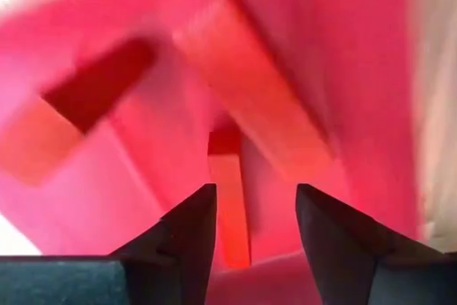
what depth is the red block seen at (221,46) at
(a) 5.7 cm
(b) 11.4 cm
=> b
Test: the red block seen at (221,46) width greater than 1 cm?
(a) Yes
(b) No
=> a
